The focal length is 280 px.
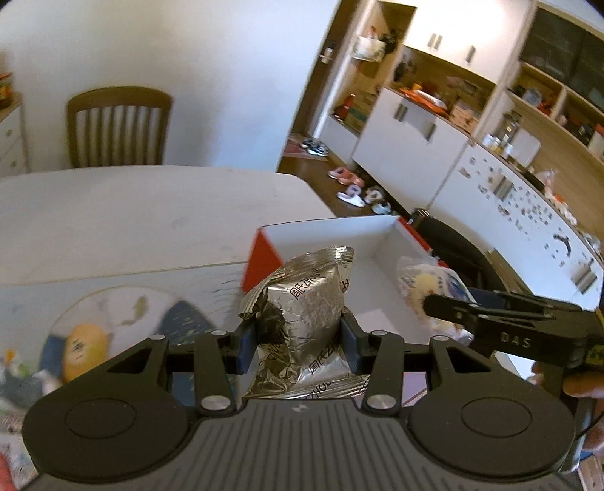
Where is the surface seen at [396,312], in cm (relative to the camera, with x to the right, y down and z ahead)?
(16.6, 10.3, 45.3)

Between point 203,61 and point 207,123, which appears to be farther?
point 207,123

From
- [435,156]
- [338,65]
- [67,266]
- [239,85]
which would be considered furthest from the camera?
[338,65]

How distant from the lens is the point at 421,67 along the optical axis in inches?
80.00

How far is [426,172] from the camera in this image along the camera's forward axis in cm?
193.1

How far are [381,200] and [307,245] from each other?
2.118 m

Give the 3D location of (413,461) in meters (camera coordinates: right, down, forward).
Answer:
(0.022, 0.039, 0.039)

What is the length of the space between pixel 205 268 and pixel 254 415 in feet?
1.192

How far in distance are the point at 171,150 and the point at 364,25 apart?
2.473 m

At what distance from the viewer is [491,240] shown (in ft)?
5.075

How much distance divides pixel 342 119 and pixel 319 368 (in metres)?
2.953

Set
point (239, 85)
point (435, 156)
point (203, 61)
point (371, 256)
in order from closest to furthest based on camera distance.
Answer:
point (371, 256) → point (203, 61) → point (239, 85) → point (435, 156)

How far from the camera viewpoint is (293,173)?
2386 mm

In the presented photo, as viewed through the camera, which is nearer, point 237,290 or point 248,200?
point 237,290

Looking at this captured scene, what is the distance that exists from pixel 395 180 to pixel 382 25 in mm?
1796

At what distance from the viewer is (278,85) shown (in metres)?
1.114

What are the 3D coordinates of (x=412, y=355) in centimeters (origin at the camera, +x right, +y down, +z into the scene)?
(4.0, 3.7, 9.0)

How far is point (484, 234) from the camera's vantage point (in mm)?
1586

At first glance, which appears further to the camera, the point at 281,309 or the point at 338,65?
the point at 338,65

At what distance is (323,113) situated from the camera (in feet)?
9.321

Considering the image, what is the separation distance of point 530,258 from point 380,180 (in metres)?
1.428

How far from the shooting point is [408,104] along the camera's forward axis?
1966mm

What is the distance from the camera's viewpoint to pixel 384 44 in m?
2.243
